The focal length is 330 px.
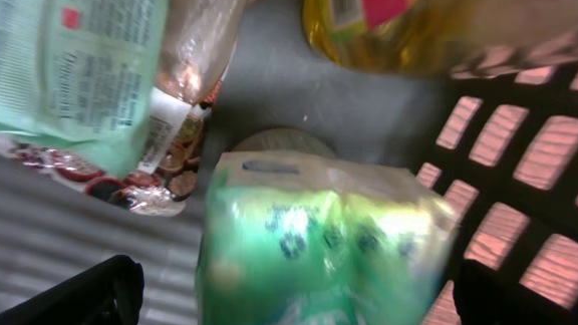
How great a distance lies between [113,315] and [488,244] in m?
0.13

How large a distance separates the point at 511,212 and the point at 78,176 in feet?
0.58

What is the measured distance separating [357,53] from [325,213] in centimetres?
7.6

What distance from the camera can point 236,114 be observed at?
164 millimetres

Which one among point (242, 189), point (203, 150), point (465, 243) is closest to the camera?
point (242, 189)

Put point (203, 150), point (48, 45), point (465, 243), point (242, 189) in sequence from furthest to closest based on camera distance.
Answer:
point (203, 150)
point (465, 243)
point (48, 45)
point (242, 189)

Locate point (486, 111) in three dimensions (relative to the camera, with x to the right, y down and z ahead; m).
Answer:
(0.087, -0.022, 0.140)

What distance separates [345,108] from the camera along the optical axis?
0.17 m

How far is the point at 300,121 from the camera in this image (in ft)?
0.56

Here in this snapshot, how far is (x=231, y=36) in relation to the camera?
0.13m

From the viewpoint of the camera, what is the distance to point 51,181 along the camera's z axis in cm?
16.4

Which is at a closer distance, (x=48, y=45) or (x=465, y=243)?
(x=48, y=45)

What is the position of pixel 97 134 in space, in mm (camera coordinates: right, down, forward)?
(-61, -9, 105)

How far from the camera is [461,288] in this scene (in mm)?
92

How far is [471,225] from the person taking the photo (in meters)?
0.13

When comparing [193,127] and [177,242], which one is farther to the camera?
[177,242]

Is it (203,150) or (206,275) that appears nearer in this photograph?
(206,275)

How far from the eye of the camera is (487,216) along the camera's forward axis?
0.12 meters

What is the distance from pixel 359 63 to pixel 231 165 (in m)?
0.08

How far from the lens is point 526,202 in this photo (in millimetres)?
113

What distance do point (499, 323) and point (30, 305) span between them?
102 mm

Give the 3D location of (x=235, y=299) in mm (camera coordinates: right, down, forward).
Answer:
(-11, 27, 64)

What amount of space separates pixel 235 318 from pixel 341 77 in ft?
0.42
